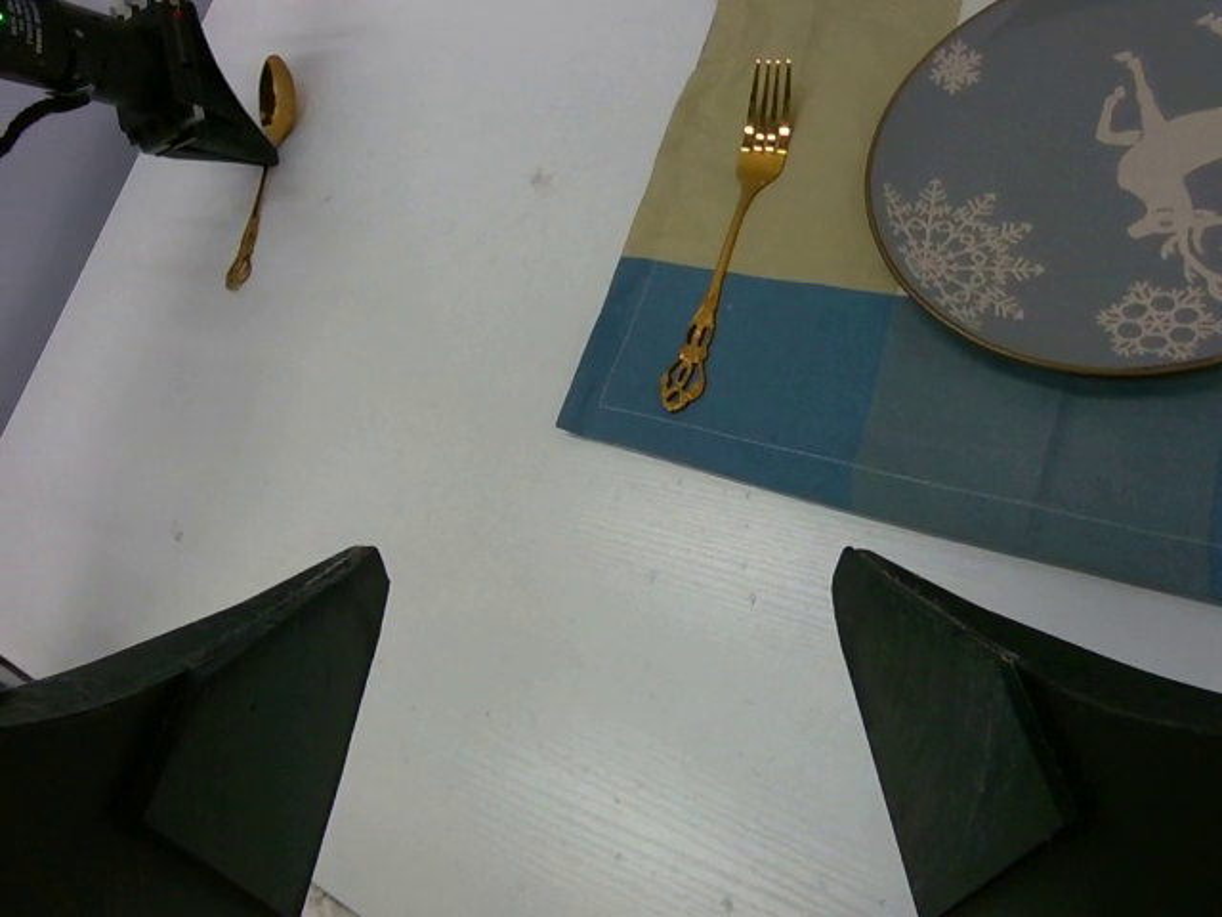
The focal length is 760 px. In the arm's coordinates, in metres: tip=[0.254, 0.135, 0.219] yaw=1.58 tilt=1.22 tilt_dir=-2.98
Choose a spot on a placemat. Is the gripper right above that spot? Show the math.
Placemat: pixel (860, 402)
Spot straight below the gripper: (803, 649)
Gap right in the image ≈ 0.037 m
Gap up in the image ≈ 0.113 m
Image right, in the arm's axes = (cos(yaw), sin(yaw)) = (cos(1.58), sin(1.58)) = (-0.009, 1.000)
Image up, in the arm's axes = (-sin(yaw), cos(yaw)) = (-1.000, -0.009)
Move = gap right * image right + gap up * image up = 0.037 * (-0.009, 1.000) + 0.113 * (-1.000, -0.009) = (-0.113, 0.036) m
New position = tip + move = (0.254, 0.135) + (-0.113, 0.036) = (0.141, 0.171) m
Distance to move = sqrt((-0.113)^2 + 0.036^2) = 0.119 m
Lined up (within 0.02 m)? 0.119 >= 0.02, so no
